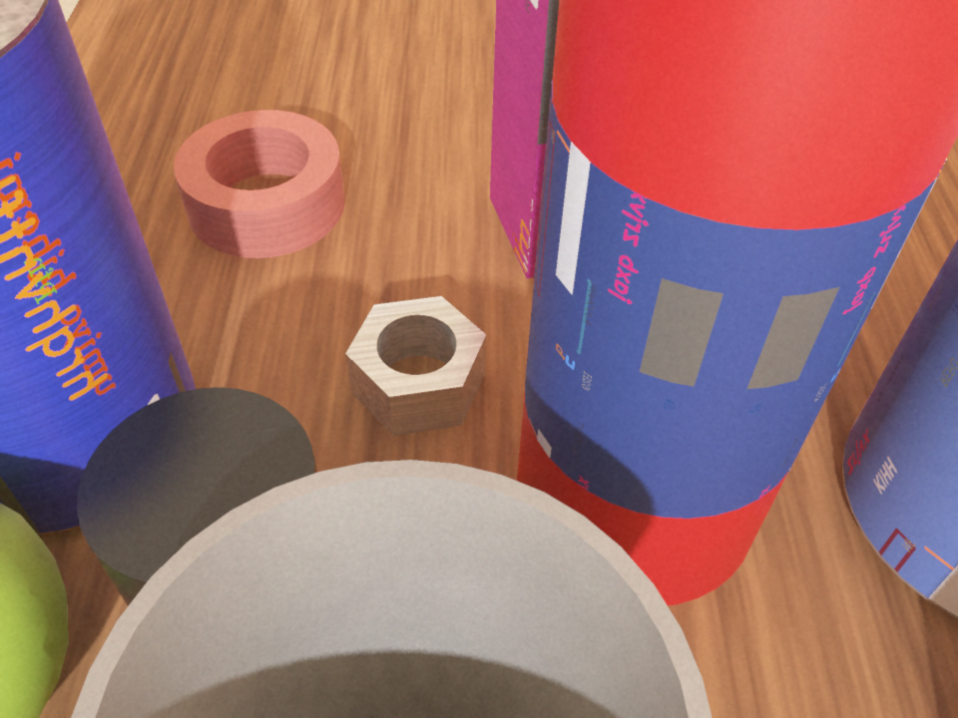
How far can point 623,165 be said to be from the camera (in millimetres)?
124

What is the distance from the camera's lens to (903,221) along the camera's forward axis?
12.9 centimetres

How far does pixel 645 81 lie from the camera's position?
11.3cm

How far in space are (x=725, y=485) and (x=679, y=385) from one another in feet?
0.106

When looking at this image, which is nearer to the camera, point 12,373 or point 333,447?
point 12,373

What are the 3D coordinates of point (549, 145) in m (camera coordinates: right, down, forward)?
(0.011, -0.034, 0.144)

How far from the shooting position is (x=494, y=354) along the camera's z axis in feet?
0.844

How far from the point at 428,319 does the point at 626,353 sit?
0.104 meters

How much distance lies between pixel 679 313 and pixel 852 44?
46 mm

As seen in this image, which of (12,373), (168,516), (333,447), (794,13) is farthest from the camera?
(333,447)

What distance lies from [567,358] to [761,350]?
0.116 feet

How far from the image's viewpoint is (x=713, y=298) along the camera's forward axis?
13.2cm

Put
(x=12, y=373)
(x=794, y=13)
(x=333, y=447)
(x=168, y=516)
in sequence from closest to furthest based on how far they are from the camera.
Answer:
(x=794, y=13) → (x=168, y=516) → (x=12, y=373) → (x=333, y=447)

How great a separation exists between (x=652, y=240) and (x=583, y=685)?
7.3 centimetres

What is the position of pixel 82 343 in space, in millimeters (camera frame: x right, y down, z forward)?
(-79, -3, 181)

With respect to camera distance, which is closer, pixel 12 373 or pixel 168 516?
pixel 168 516

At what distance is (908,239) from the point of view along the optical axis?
0.292 meters

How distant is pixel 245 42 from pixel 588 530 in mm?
295

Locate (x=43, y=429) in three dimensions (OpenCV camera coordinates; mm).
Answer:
(-90, 15, 187)

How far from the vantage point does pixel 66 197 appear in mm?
163

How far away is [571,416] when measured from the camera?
17.0 centimetres

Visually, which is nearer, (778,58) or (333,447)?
(778,58)

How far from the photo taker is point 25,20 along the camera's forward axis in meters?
0.145
